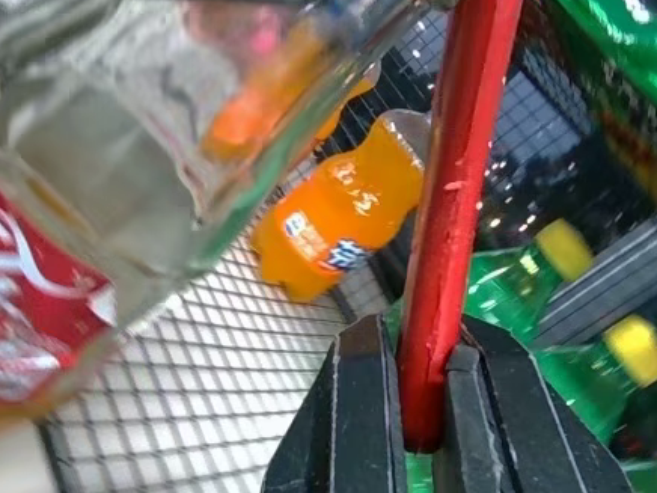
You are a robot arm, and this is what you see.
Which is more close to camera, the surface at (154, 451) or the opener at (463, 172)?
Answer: The opener at (463, 172)
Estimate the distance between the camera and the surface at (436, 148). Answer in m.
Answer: 0.077 m
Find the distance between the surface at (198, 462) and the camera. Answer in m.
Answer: 0.225 m
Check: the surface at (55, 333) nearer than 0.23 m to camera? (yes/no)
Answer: Yes
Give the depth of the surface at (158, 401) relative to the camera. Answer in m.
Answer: 0.228 m
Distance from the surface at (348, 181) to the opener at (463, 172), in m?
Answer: 0.250 m
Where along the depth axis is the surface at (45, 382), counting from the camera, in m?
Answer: 0.104 m
